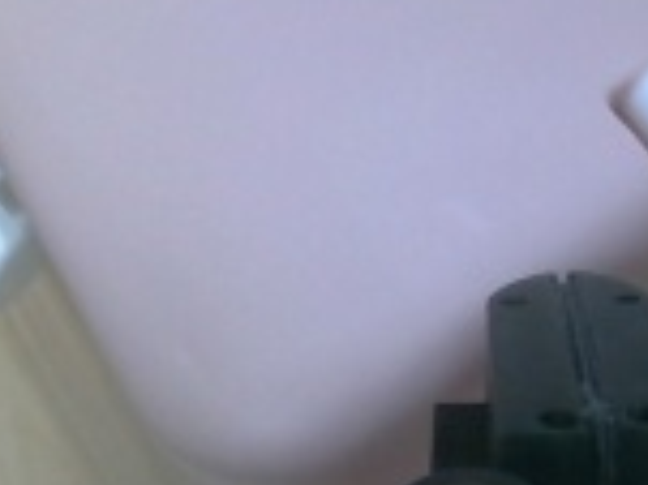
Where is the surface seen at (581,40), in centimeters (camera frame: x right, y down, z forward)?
(3.4, -2.7, 12.0)

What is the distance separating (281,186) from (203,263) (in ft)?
0.05

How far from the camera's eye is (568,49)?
0.12m

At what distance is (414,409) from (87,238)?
0.06 m

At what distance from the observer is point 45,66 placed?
14.1 centimetres

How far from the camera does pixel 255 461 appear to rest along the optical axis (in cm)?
11.8

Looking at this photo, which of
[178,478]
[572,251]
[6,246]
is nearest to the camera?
[572,251]

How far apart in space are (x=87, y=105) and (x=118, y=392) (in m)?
0.17

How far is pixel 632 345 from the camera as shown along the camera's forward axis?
84 millimetres

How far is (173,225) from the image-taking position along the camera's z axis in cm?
12.6

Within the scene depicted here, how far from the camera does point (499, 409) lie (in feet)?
0.26

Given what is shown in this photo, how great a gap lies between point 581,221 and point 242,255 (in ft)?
0.15

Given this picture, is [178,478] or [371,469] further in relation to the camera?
[178,478]

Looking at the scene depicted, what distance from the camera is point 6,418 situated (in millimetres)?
296

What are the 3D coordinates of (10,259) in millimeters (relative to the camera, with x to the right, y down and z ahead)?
(-56, 4, 183)

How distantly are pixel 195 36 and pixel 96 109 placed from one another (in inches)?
0.66

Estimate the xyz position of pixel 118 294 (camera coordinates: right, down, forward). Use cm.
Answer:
(-2.6, 0.7, 12.5)

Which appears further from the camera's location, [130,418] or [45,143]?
[130,418]

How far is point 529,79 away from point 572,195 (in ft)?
0.07

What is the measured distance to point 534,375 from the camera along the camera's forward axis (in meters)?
0.08

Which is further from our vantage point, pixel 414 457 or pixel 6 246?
pixel 6 246

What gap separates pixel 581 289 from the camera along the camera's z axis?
0.09 meters

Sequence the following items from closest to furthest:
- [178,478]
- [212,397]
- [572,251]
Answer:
[572,251]
[212,397]
[178,478]
